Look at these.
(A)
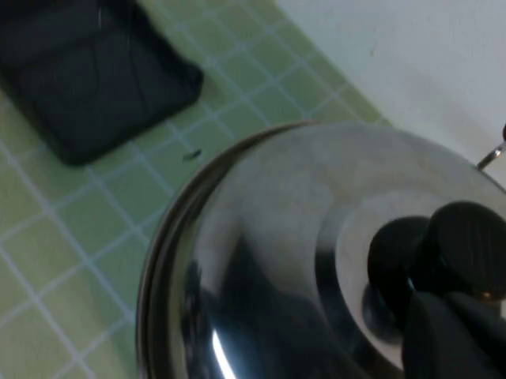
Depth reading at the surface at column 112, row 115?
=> approx. 40.6cm
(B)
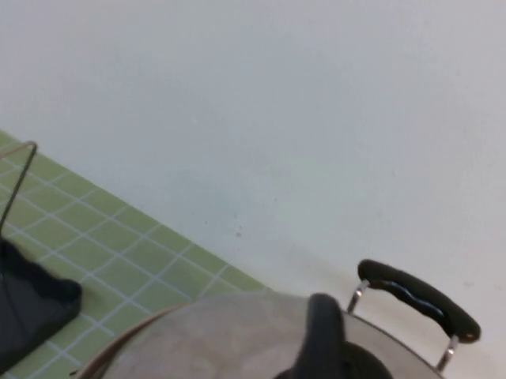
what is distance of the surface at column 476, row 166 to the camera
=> approx. 35.8cm
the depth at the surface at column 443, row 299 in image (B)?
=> approx. 30.8cm
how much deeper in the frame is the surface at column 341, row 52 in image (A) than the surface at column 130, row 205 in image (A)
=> approx. 12.0cm
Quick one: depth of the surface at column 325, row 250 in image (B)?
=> approx. 46.3cm
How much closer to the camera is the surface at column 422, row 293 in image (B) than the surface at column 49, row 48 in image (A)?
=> 11.8cm
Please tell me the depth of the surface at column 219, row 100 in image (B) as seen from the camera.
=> approx. 45.1cm
